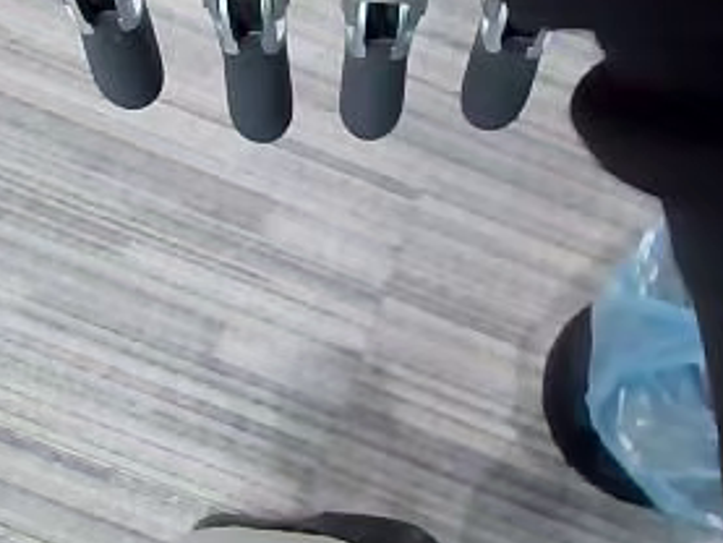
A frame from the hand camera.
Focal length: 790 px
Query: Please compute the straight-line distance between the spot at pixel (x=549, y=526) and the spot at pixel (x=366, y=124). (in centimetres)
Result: Straight line: 51.4 centimetres.
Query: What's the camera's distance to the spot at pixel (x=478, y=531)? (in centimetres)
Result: About 61.5 centimetres from the camera.
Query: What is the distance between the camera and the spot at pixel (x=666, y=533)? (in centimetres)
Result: The camera is 62.9 centimetres from the spot at pixel (x=666, y=533).
